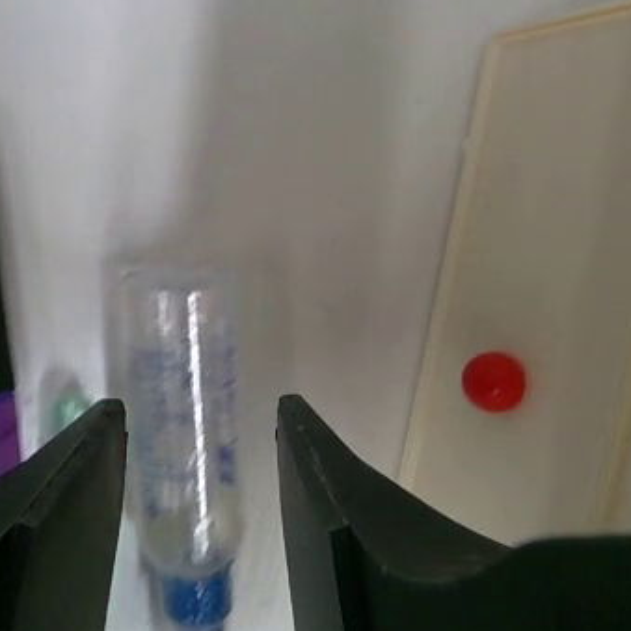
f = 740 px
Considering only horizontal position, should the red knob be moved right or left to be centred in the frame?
left
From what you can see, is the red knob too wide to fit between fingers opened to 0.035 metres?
nope
